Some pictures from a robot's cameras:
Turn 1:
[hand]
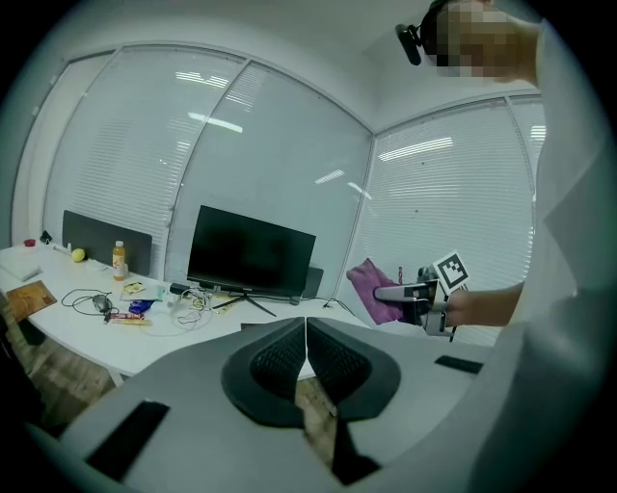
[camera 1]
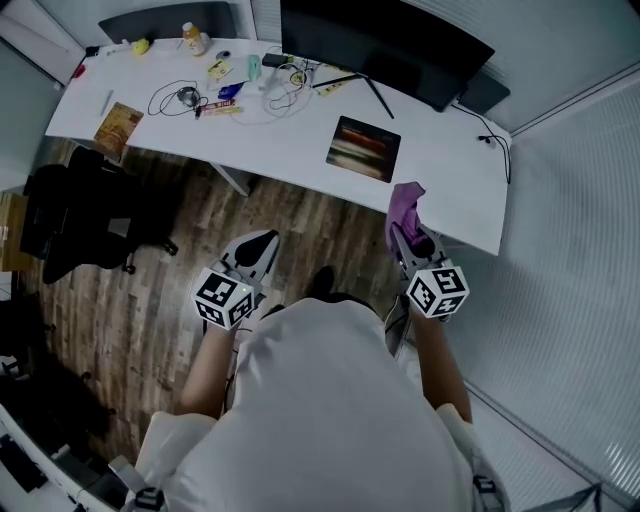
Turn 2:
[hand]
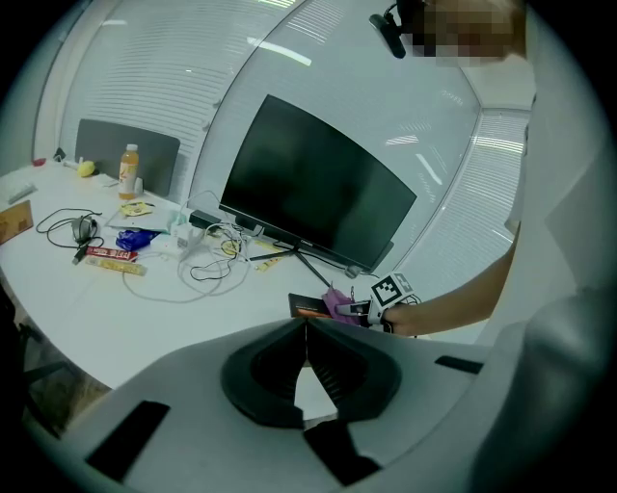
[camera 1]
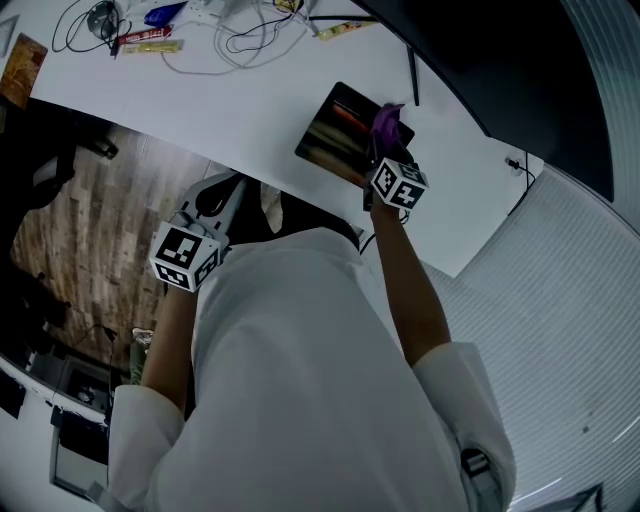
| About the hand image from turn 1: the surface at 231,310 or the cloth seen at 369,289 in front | The cloth seen at 369,289. |
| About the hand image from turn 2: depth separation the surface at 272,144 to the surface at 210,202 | 6.9 inches. |
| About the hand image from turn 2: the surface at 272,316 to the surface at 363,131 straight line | 29.4 inches. |
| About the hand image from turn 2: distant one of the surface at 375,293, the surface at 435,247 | The surface at 435,247. |
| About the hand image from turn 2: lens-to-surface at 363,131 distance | 19.5 inches. |
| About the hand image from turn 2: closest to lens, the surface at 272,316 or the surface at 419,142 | The surface at 272,316. |
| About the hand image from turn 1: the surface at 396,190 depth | 36.6 inches. |
